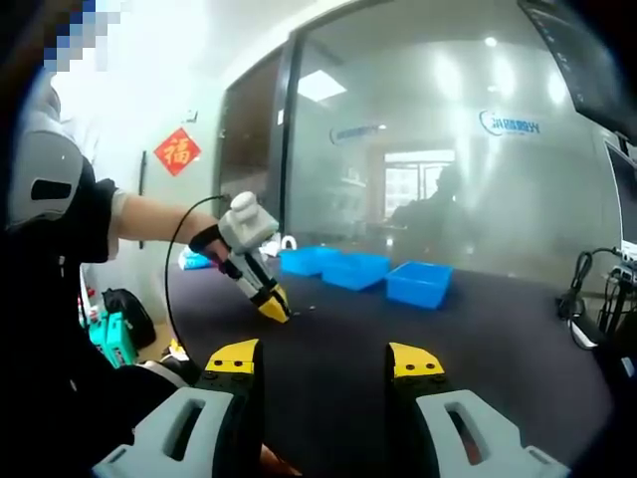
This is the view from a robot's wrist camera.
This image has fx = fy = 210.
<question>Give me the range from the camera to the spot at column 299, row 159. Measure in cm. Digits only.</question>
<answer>101.6</answer>
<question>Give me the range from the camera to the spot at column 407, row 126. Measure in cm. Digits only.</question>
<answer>65.5</answer>
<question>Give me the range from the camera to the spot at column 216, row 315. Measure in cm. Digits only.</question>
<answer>31.4</answer>
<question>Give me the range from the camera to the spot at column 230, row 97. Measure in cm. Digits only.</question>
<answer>147.9</answer>
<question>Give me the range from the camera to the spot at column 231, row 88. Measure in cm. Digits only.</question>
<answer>145.2</answer>
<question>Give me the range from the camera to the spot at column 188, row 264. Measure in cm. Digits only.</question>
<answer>56.1</answer>
